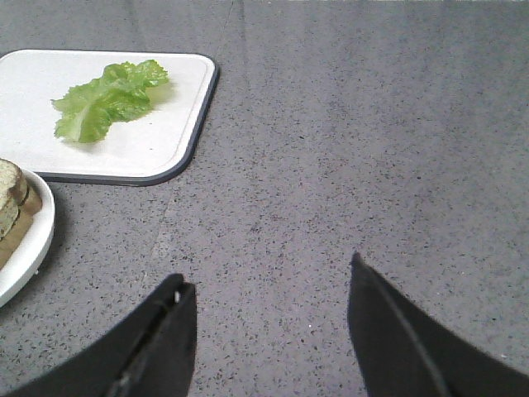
The fingertips would draw even with the lettuce after a forward move of 37.0cm.
The approach depth from the fingertips to the bread at pixel (21, 202) is about 22.1cm.
The sideways and vertical offset from the gripper's axis to the lettuce is 17.2cm left and 0.6cm up.
To bring the tool in line with the bread at pixel (21, 202), nudge it left.
